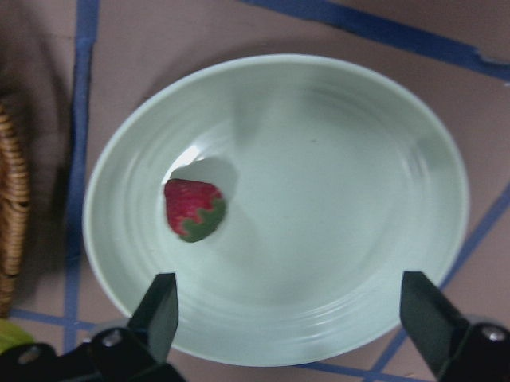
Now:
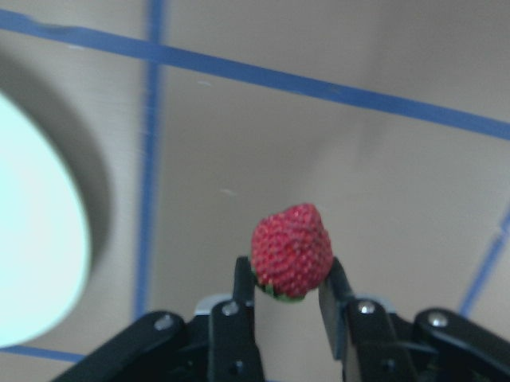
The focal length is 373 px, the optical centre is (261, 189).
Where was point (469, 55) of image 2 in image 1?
out of view
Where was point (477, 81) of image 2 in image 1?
out of view
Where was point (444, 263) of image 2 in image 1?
out of view
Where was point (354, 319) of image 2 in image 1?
on the gripper
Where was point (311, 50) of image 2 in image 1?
out of view
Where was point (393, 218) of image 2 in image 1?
out of view
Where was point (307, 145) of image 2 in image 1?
out of view
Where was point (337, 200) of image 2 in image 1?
out of view
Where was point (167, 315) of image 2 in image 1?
on the gripper
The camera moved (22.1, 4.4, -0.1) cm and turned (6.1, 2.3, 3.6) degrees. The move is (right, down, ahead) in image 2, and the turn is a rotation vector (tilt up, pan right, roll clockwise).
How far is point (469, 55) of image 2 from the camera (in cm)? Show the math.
Match in image 1: out of view, so can't triangulate
Estimated depth ≈ 20.4 cm
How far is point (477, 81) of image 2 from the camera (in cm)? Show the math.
Match in image 1: out of view, so can't triangulate
Estimated depth ≈ 21.1 cm
